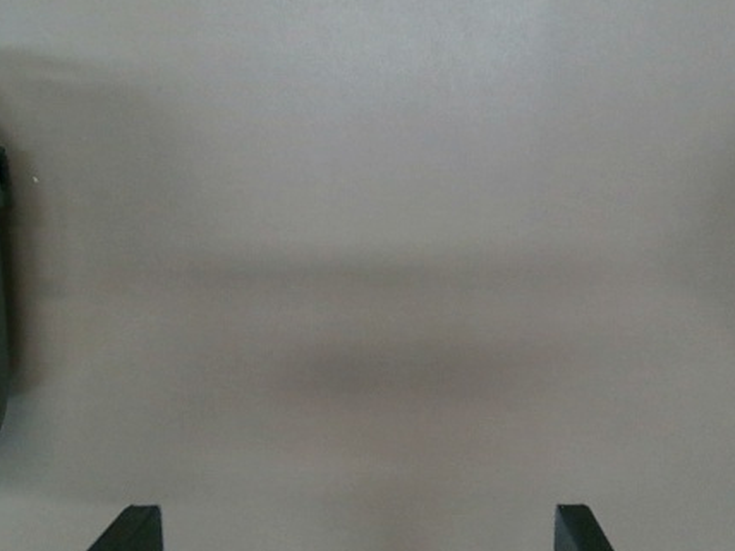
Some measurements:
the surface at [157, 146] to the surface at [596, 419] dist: 46.7 centimeters
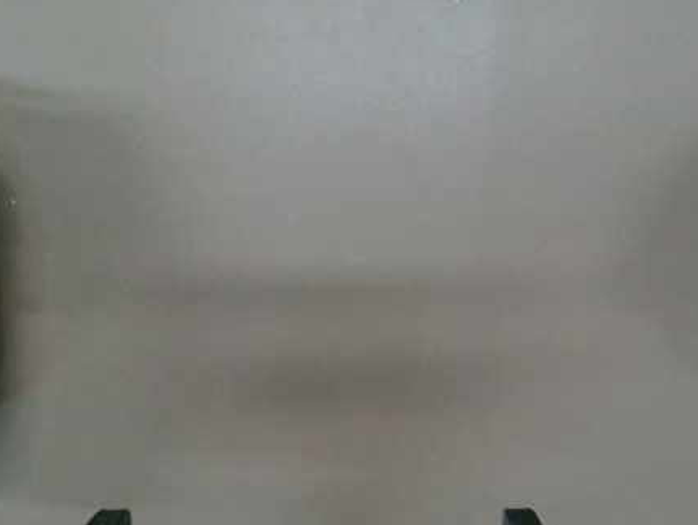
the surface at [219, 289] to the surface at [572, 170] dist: 34.4 centimeters
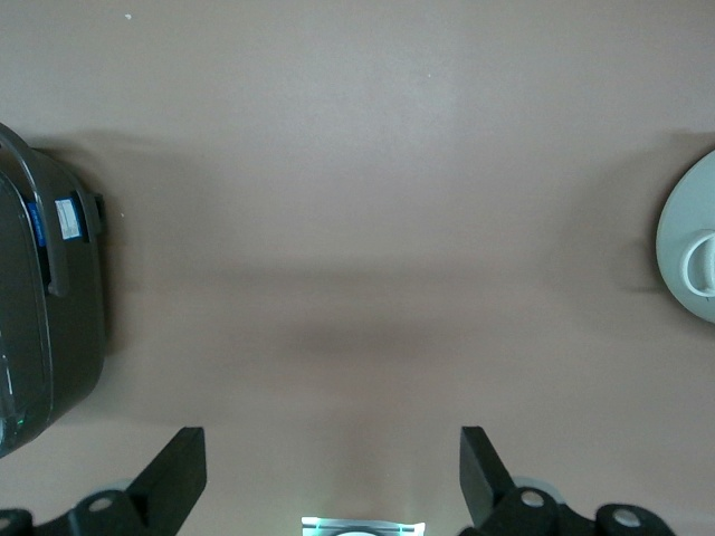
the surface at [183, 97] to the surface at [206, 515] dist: 62.7 centimeters
